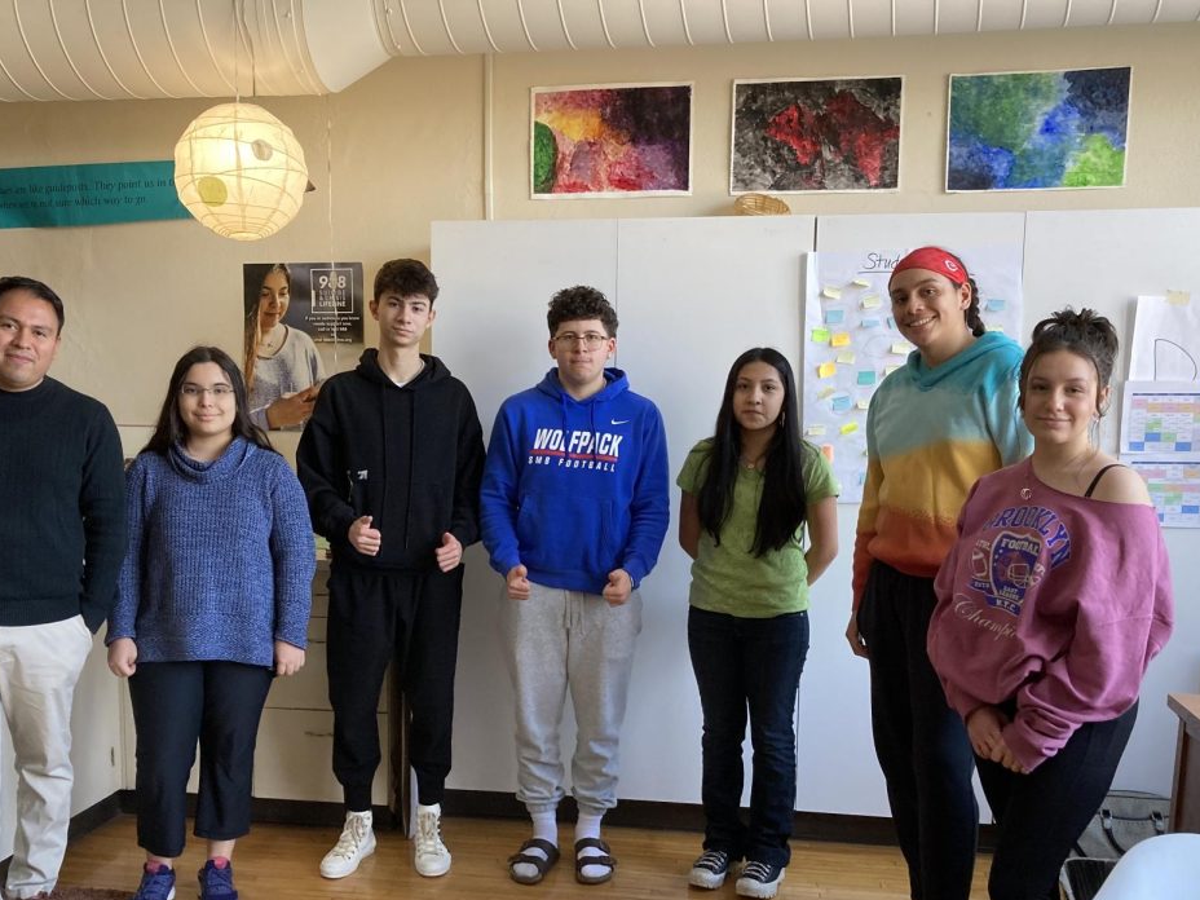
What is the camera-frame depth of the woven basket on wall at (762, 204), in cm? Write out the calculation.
Edge pixels: (733, 205), (789, 206)
True span across the line of sight ≈ 16.5 cm
Span in pixels = √((789 - 733)² + (206 - 205)²) = 56 px
Focal length ≈ 1170 px
Distance from the camera = focal length · true span / span in pixels = 1170 · 16.5 / 56 = 344.7 cm
